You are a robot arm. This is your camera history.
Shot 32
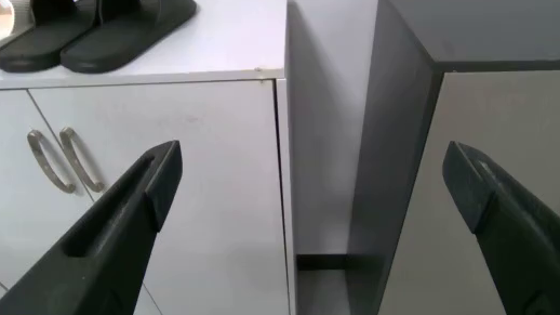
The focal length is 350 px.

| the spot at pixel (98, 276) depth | 7 cm |
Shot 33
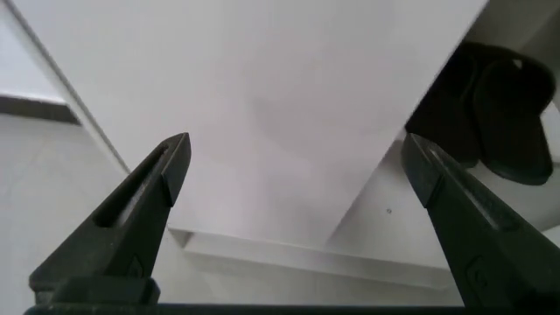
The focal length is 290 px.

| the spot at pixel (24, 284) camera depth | 50 cm |
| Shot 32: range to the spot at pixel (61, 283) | 7 cm |
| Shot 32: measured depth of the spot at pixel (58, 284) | 7 cm |
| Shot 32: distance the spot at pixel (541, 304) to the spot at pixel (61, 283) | 10 cm |
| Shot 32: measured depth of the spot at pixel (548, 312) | 7 cm |
